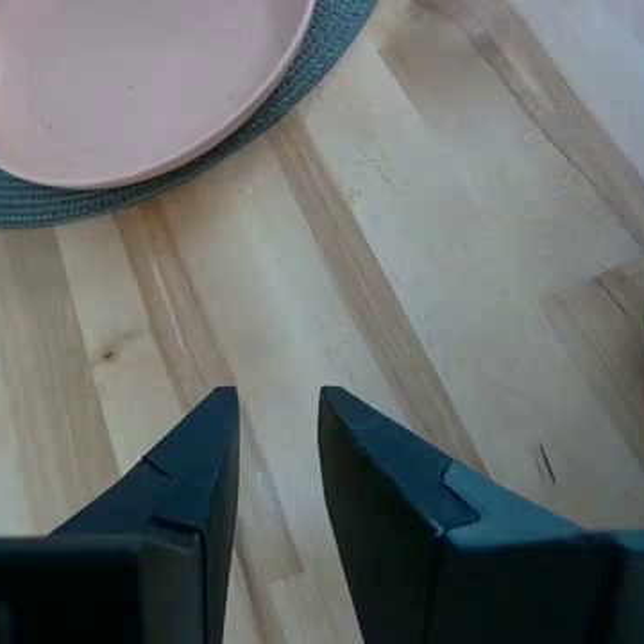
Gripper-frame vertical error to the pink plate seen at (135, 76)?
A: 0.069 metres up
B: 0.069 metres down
A
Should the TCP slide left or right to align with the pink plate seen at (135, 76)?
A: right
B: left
B
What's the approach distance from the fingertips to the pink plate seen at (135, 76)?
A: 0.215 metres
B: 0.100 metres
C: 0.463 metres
A
